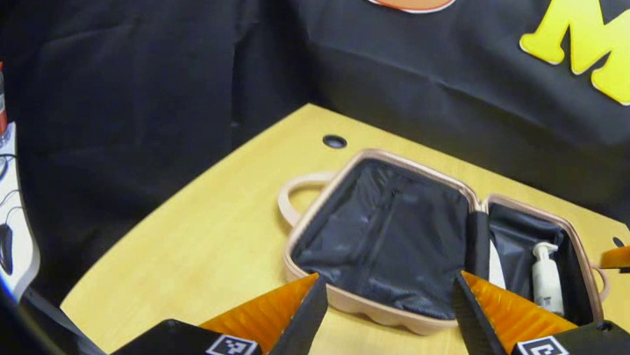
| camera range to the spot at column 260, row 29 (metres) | 0.639 |
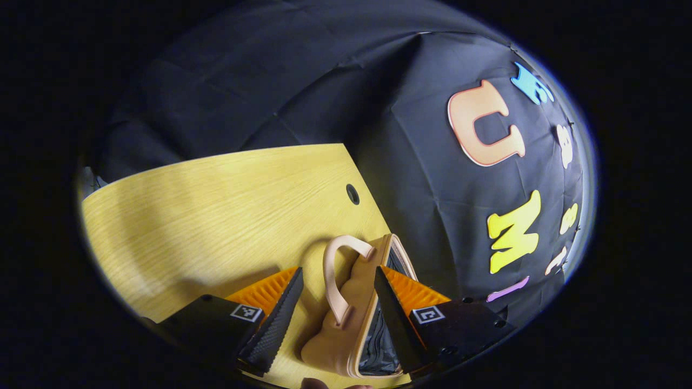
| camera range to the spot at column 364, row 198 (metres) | 0.457 |
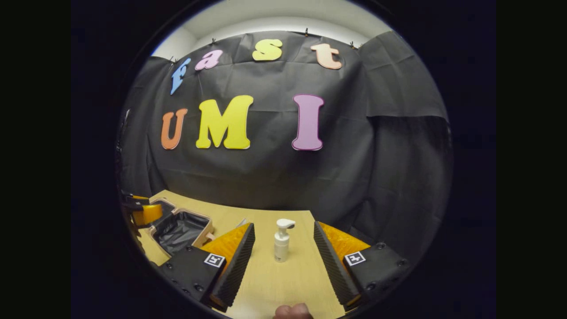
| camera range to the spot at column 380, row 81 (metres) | 0.614 |
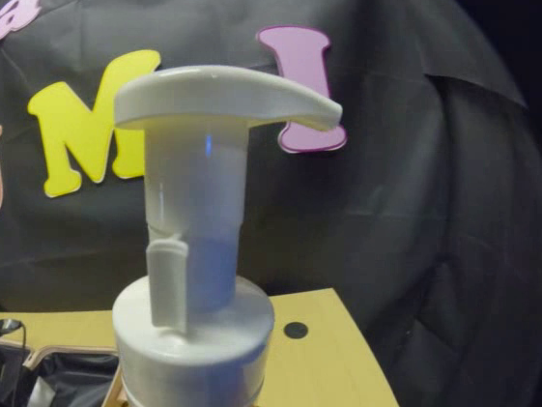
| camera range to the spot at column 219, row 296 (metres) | 0.073 |
